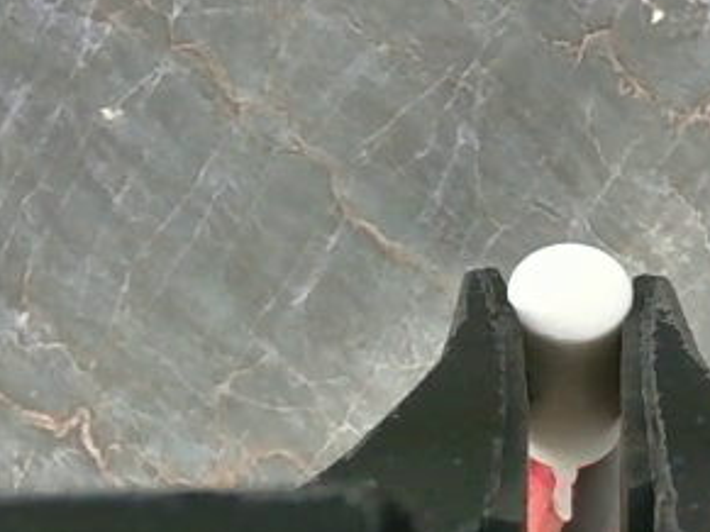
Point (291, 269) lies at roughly 0.267 m from the camera.
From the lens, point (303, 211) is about 0.267 m away.
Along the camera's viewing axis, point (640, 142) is 0.226 m out.
